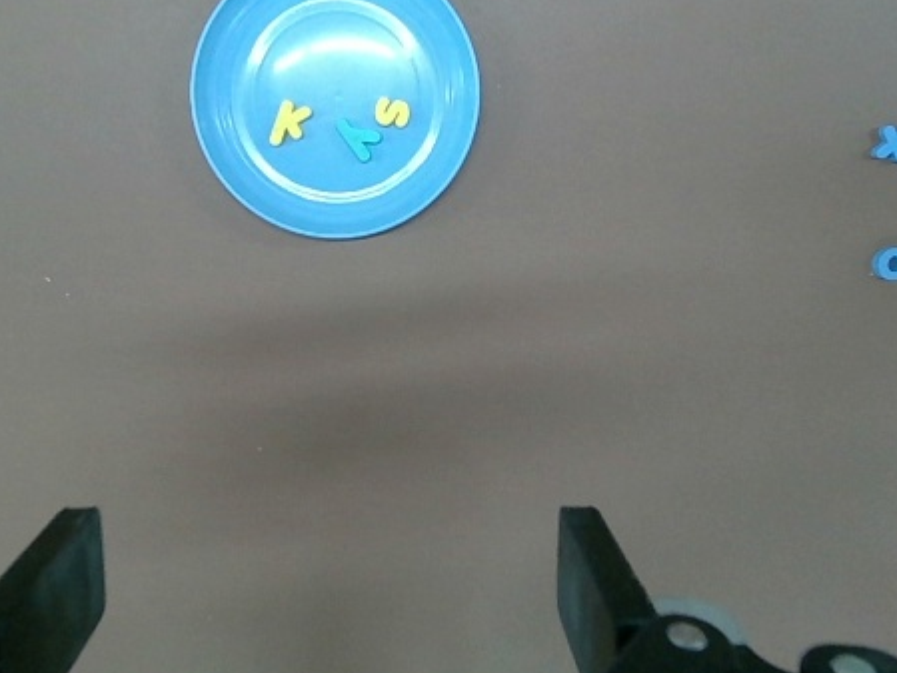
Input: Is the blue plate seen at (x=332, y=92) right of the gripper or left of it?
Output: left
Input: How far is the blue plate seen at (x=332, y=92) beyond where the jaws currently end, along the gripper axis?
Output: around 39.5 centimetres
